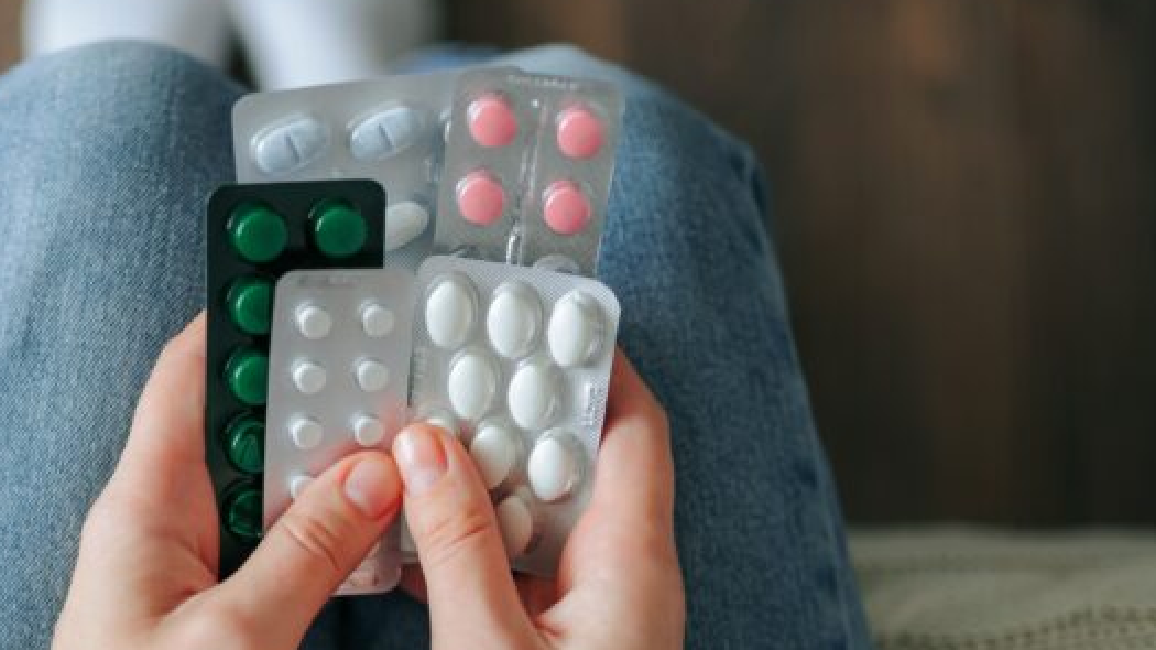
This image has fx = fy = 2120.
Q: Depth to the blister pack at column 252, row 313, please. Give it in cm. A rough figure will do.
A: 55 cm
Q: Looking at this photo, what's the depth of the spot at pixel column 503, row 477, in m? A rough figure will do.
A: 0.55 m
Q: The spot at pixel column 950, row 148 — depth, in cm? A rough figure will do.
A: 94 cm
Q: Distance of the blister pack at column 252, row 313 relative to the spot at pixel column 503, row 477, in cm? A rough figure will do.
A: 8 cm
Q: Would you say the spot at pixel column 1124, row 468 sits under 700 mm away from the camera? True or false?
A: false
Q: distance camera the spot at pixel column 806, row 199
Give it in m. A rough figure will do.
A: 0.94 m
